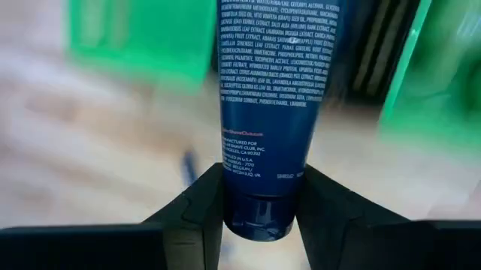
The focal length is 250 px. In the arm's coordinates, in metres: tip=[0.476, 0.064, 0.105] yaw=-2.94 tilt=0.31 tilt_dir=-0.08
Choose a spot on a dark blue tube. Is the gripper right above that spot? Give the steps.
Dark blue tube: at (273, 89)
Where the gripper would land: (263, 175)
Gap right in the picture ≈ 0.008 m
Gap up in the picture ≈ 0.041 m
Picture right, in the arm's axes = (cos(yaw), sin(yaw)) = (cos(-2.94), sin(-2.94)) = (-0.980, -0.200)
Picture up, in the arm's axes = (-sin(yaw), cos(yaw)) = (0.200, -0.980)
Move = gap right × picture right + gap up × picture up = 0.008 × (-0.980, -0.200) + 0.041 × (0.200, -0.980) = (0.000, -0.042) m
Goal = tip + move = (0.476, 0.064) + (0.000, -0.042) = (0.476, 0.022) m
Length of the move = √(0.000² + (-0.042)²) = 0.042 m
Lined up (within 0.02 m)? 0.042 ≥ 0.02, so no
